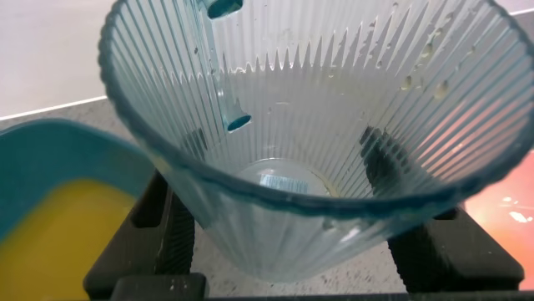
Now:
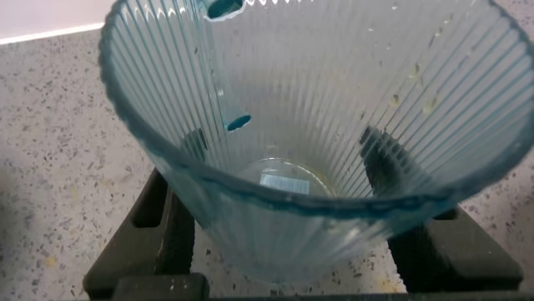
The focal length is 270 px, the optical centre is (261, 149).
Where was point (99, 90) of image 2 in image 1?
hidden
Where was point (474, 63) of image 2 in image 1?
moved
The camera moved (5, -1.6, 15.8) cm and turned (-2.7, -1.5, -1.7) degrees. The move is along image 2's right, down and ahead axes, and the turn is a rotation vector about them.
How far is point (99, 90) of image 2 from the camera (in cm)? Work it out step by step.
Match in image 1: hidden, so can't triangulate
Depth by eye: about 19.8 cm
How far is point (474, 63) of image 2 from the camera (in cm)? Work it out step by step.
Match in image 1: it moved, so can't triangulate
Depth by eye: about 7.7 cm
